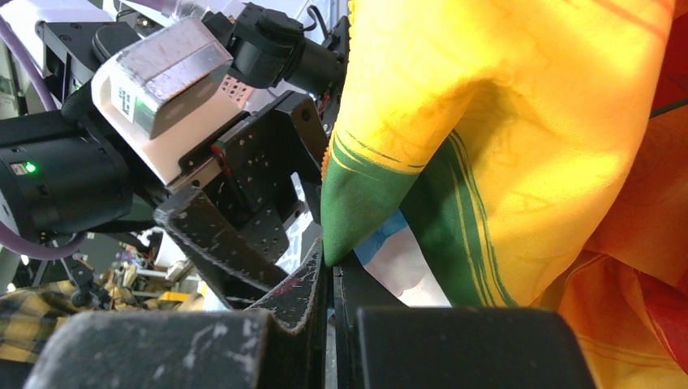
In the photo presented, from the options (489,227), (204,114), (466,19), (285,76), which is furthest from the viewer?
(285,76)

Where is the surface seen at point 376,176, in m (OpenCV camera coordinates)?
(0.010, -0.006, 0.103)

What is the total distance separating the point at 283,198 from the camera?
230mm

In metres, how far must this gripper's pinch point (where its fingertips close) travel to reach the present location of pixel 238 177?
0.072

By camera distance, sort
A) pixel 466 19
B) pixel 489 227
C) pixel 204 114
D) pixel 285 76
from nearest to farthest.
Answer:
1. pixel 466 19
2. pixel 489 227
3. pixel 204 114
4. pixel 285 76

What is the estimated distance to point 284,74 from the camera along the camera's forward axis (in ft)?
1.443

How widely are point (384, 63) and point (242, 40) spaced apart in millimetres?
361

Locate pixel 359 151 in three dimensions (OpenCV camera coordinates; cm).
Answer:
(0.4, -1.3, 10.0)

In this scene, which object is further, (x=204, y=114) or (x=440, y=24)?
(x=204, y=114)

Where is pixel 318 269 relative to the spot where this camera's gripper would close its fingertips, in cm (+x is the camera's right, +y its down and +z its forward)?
(-0.4, 0.1, -4.3)

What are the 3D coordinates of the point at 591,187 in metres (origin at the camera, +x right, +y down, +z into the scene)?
(0.068, -0.003, 0.095)

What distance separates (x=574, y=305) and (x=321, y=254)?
116 mm

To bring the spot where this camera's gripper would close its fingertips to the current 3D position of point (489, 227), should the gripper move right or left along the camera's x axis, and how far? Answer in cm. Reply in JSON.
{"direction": "right", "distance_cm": 4.8}

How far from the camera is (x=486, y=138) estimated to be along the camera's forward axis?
10.2 cm

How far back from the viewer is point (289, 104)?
197 mm

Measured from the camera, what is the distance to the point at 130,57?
13.0cm

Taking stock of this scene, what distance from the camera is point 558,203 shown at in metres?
0.098

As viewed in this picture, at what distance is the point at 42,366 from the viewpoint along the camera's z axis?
0.031 m

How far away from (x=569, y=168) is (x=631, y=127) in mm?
18

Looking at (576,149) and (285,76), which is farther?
(285,76)

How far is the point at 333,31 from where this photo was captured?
537mm

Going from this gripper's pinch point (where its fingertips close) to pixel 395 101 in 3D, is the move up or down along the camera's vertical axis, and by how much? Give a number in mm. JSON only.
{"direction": "up", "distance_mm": 46}

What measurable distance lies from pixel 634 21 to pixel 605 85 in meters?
0.016

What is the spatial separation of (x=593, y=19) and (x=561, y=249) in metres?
0.063

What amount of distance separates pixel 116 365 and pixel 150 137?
0.467ft

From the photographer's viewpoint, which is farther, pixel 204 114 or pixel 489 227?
pixel 204 114

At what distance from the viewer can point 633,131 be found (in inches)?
3.58
